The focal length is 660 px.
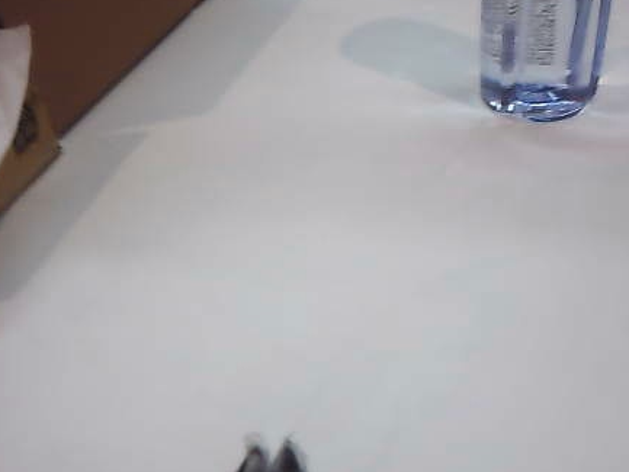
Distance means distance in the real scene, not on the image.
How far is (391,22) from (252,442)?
0.32m

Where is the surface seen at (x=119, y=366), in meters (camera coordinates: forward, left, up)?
(0.263, 0.075, -0.050)

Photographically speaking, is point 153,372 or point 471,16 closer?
point 153,372

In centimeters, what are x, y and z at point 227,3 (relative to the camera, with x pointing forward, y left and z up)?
(51.1, 6.8, 18.2)

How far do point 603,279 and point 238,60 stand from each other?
10.96 inches

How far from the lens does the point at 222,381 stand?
0.823 feet

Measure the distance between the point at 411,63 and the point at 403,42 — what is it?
0.03 m

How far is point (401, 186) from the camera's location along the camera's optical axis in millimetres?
320

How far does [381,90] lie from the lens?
38.8cm

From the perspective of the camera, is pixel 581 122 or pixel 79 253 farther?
pixel 581 122

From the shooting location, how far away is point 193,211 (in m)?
0.33

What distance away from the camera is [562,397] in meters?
0.23

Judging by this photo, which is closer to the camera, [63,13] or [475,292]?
[475,292]

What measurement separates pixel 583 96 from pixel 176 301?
0.23 m

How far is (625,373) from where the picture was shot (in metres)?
0.23

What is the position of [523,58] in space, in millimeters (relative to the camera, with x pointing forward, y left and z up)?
(327, -106, 90)

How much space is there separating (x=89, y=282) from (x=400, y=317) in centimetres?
14.0

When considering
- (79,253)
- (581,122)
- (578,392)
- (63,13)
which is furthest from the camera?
(63,13)

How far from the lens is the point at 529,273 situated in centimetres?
26.8

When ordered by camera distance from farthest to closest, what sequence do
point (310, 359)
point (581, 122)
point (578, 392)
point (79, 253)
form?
1. point (581, 122)
2. point (79, 253)
3. point (310, 359)
4. point (578, 392)

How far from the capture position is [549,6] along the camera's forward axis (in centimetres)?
30.6

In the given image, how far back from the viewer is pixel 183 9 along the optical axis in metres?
0.49
